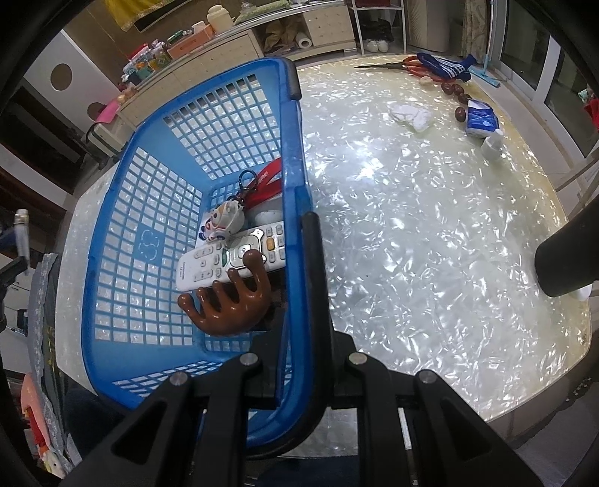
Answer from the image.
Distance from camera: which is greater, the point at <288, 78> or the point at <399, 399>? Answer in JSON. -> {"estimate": "point at <288, 78>"}
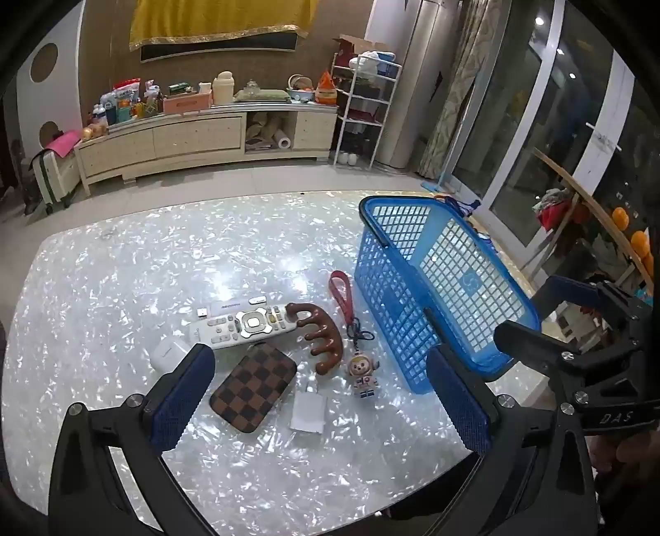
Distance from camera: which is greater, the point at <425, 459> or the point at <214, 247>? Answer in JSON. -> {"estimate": "point at <214, 247>"}
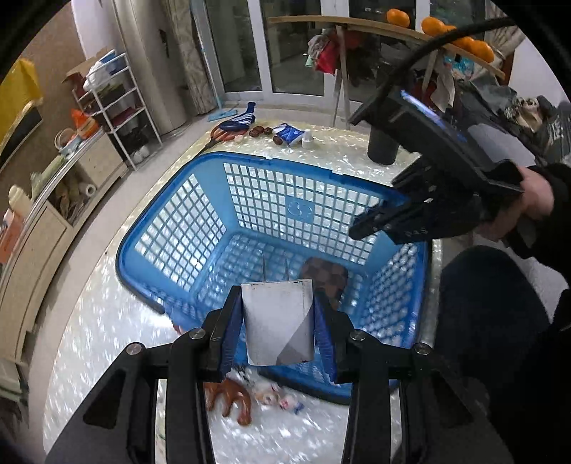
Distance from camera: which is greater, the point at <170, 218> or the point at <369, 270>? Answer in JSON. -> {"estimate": "point at <369, 270>"}
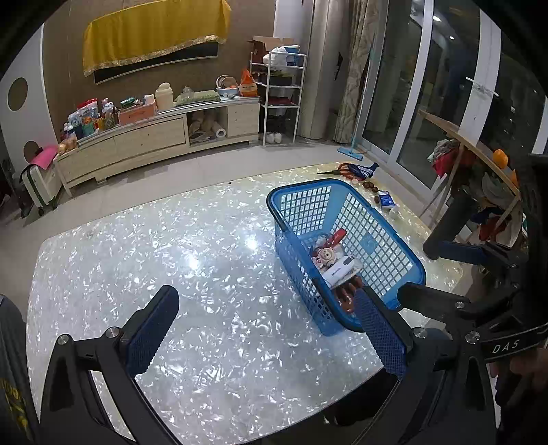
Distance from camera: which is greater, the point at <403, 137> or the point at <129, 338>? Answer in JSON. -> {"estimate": "point at <403, 137>"}
